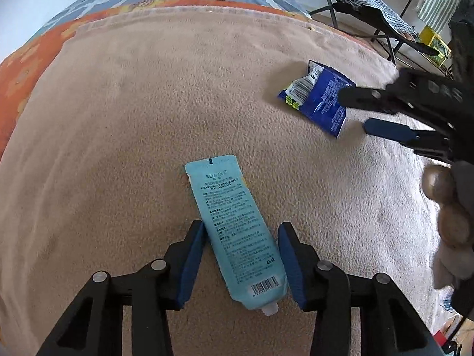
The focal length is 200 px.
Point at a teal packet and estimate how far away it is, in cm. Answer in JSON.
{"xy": [243, 245], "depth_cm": 11.5}
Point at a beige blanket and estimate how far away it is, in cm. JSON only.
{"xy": [146, 93], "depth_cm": 15.8}
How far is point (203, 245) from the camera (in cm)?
11.1
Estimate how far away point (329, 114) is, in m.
0.174
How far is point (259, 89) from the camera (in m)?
0.179
